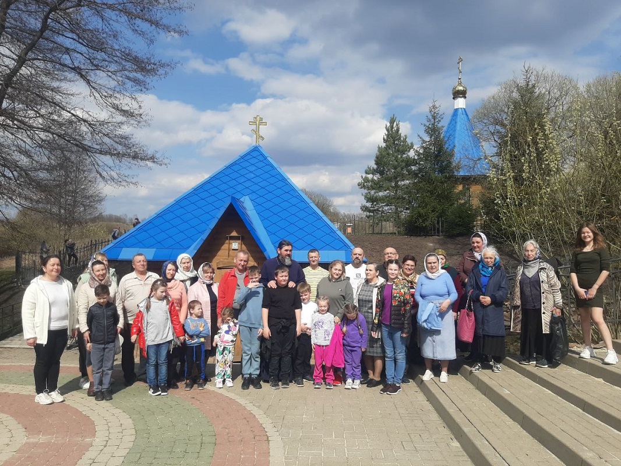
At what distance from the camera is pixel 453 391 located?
18.7 ft

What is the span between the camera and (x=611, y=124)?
29.7ft

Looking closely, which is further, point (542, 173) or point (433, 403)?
point (542, 173)

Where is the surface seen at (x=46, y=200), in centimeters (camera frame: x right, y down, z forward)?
(-621, -76, 1102)

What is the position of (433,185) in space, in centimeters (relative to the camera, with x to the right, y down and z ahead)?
(654, -253, 2495)

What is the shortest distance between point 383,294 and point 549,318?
2.06 m

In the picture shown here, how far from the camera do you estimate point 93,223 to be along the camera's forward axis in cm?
2614

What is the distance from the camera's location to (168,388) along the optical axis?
6.27 metres

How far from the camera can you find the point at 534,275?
5.95 metres

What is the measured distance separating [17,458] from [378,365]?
13.6 feet

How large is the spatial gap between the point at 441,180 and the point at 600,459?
22248mm

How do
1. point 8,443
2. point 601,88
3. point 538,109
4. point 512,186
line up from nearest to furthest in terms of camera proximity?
point 8,443 < point 512,186 < point 538,109 < point 601,88

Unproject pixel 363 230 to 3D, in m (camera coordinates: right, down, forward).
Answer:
(3.63, -0.14, 31.88)

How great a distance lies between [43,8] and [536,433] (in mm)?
12009

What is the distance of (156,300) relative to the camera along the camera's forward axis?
19.5 ft

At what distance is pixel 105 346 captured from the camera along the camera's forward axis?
18.8 feet

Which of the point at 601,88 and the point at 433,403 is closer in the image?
the point at 433,403

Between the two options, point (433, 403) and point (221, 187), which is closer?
point (433, 403)

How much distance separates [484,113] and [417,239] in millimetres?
12119

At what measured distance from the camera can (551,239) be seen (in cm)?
971

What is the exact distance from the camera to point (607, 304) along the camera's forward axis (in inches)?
297

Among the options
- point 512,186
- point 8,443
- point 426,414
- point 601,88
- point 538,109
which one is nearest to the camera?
point 8,443

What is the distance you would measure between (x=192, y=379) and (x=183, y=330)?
734mm
